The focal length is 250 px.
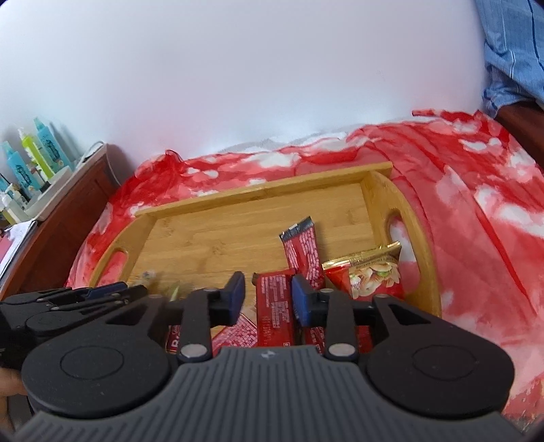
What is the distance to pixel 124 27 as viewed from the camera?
1.225ft

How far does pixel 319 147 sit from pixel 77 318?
1.294ft

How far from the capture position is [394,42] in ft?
1.193

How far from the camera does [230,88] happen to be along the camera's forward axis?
0.481 meters

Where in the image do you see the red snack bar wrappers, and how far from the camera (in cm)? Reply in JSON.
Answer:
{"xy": [303, 252], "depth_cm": 22.0}

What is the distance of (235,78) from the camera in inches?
18.26

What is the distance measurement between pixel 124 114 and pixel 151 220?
1.197 feet

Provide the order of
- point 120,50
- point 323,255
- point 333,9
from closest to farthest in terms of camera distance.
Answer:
point 323,255 → point 333,9 → point 120,50

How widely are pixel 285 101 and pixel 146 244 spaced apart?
0.384 metres

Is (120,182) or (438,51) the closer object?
(438,51)

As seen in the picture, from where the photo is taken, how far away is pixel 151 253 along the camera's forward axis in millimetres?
311

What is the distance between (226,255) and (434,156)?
0.306 meters

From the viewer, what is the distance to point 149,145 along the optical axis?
0.588m

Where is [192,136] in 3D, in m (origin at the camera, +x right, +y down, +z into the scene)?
(-0.182, -0.190, 0.564)

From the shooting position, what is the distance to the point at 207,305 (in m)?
0.080

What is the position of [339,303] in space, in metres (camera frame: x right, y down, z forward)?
(0.025, 0.031, 0.083)

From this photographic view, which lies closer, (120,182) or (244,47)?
(244,47)

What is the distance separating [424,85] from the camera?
1.342 feet
